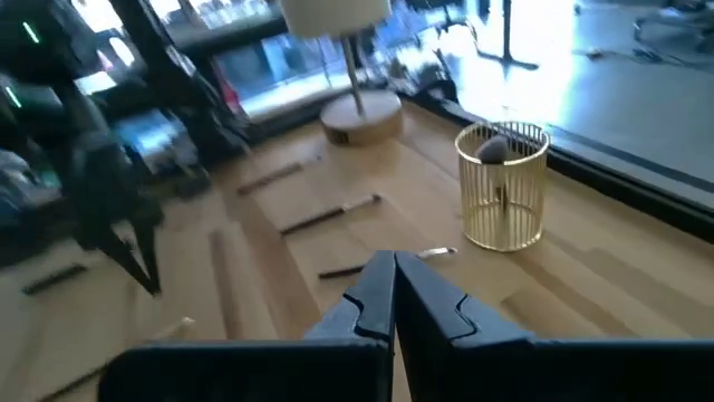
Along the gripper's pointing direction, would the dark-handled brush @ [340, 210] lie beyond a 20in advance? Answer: No.
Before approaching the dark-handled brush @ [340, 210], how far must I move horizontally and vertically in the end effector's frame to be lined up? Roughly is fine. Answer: Left: 4cm, down: 11cm.
